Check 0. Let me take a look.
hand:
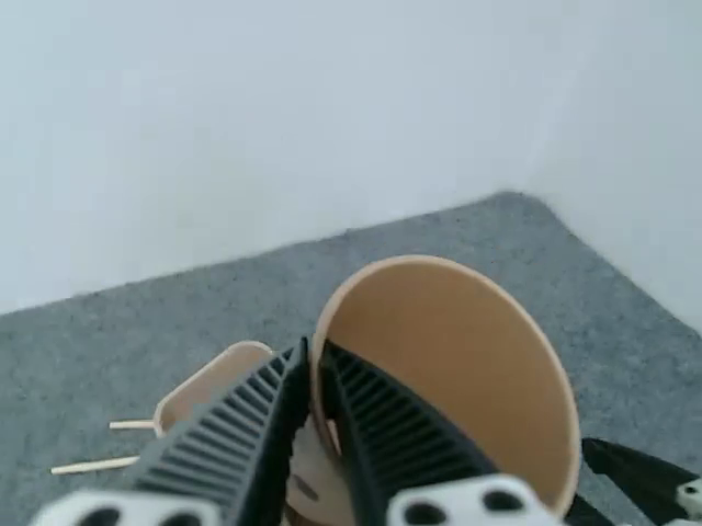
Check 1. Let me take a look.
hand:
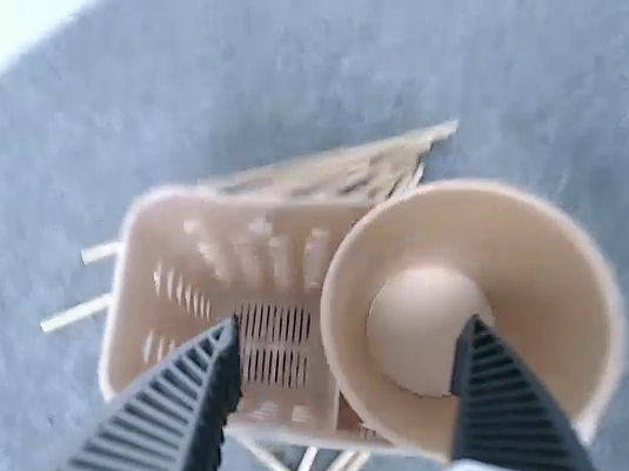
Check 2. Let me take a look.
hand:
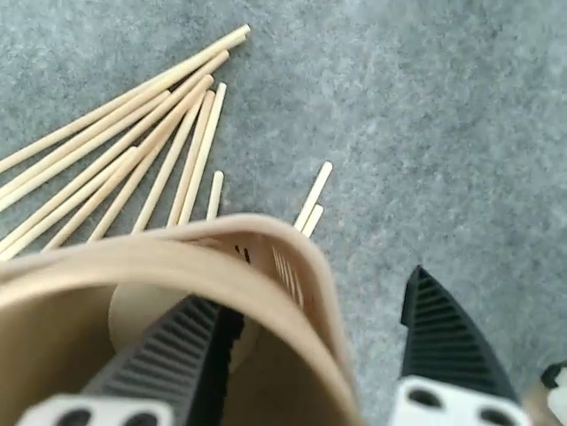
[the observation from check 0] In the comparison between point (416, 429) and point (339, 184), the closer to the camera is point (416, 429).
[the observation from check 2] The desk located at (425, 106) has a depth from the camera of 13.4cm.
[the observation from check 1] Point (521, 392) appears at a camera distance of 10.0cm.
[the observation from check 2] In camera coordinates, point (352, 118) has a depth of 13.5cm.
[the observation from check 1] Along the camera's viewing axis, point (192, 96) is 30.9cm out.
